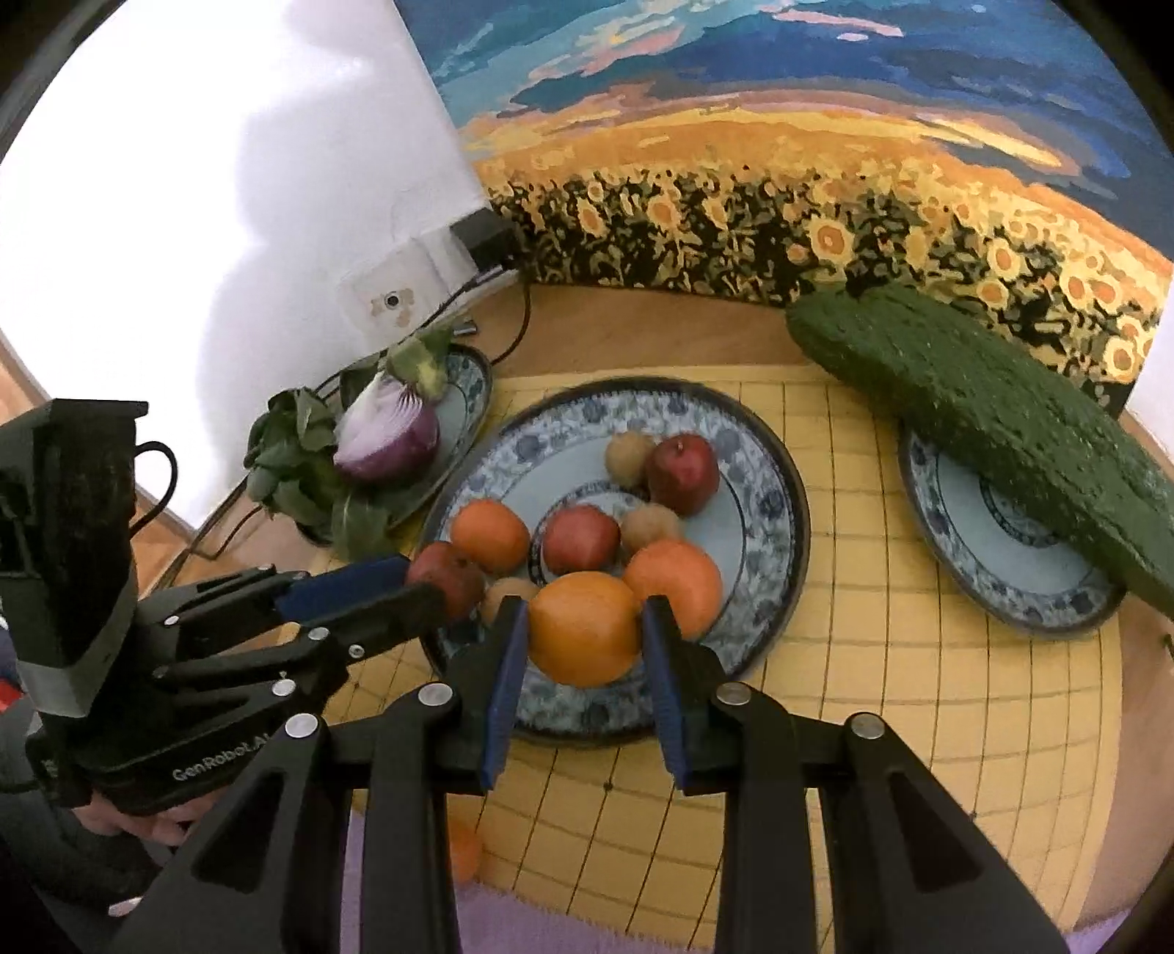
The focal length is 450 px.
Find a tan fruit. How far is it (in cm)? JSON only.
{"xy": [625, 455], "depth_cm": 19.7}
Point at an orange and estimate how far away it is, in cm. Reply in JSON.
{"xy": [585, 627], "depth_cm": 11.5}
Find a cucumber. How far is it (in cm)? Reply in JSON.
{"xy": [968, 389], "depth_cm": 12.6}
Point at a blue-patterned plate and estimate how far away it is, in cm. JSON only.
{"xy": [544, 461], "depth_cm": 23.6}
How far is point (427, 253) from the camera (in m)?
0.35
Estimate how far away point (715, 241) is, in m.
0.25
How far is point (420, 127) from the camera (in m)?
0.27
